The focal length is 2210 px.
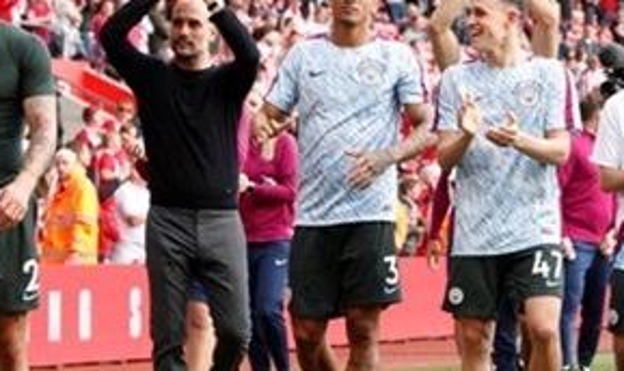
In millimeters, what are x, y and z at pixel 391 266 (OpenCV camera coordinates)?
(337, 342, 9336)

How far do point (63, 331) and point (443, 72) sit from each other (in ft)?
27.9

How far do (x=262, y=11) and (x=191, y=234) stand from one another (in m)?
17.9

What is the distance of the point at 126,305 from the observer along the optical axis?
1832cm

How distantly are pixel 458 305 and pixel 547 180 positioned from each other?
25.6 inches

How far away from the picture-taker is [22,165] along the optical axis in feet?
27.4

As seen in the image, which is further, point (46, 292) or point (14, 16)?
point (14, 16)

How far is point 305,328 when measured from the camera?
953 centimetres

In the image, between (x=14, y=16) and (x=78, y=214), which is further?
(x=14, y=16)

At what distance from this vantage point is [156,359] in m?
9.97

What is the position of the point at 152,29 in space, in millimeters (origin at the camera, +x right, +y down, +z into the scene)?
(-1727, -1694, 23976)

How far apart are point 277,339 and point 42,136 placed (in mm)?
5230

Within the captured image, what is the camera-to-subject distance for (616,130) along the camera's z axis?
1048 centimetres

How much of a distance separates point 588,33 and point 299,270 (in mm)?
27852

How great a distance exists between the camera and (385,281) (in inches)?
366

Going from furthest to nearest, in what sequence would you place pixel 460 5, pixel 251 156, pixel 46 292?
pixel 46 292 > pixel 251 156 > pixel 460 5

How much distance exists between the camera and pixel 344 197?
9347mm

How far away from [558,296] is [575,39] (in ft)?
86.4

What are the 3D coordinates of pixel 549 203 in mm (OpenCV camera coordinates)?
(997, 77, 9262)

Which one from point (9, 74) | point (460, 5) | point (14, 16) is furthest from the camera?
point (14, 16)

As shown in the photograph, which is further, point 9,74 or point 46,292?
point 46,292

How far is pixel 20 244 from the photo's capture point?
333 inches

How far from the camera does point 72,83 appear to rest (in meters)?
23.7
